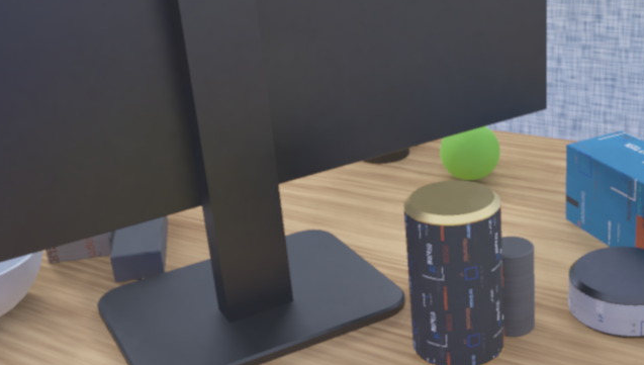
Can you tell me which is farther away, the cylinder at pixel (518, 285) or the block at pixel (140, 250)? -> block
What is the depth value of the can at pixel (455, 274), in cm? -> 61.9
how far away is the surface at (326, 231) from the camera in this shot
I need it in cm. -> 86.0
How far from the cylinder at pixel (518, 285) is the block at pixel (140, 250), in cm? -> 34.0
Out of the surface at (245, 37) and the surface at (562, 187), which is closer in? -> surface at (245, 37)
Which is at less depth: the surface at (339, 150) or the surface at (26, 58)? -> surface at (26, 58)
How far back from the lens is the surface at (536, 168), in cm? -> 97.0
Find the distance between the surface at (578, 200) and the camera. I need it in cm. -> 82.7
